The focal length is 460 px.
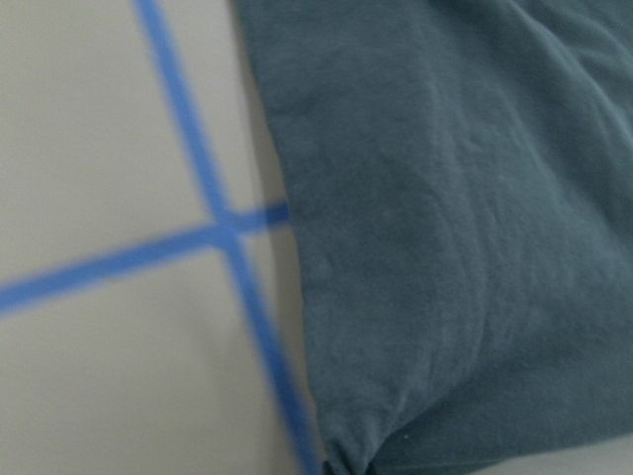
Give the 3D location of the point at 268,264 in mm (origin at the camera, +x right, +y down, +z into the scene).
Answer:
(-21, 10, 196)

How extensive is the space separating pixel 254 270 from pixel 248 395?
0.166ft

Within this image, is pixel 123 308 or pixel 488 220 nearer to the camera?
pixel 123 308

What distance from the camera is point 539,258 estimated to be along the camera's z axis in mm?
225

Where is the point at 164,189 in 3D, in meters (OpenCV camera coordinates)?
(-0.063, -0.021, 0.190)

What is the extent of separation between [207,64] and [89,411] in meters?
0.149

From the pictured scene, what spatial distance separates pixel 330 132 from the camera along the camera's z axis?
0.211m

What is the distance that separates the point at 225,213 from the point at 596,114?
19.9cm

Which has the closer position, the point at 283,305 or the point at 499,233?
the point at 283,305

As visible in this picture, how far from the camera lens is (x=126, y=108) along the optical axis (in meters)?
0.192

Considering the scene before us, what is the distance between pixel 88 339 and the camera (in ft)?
0.573

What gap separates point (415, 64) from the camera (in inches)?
8.80

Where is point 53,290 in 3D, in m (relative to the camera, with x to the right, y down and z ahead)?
(-0.100, 0.019, 0.174)

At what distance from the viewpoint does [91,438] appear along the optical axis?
0.170 m

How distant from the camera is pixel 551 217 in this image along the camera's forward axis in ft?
0.759

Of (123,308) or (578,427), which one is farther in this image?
(578,427)

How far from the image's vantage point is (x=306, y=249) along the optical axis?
20.2 cm

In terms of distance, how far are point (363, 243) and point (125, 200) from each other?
102 millimetres

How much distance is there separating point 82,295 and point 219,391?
65 mm

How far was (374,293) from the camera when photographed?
203 mm

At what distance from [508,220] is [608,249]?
0.204 ft
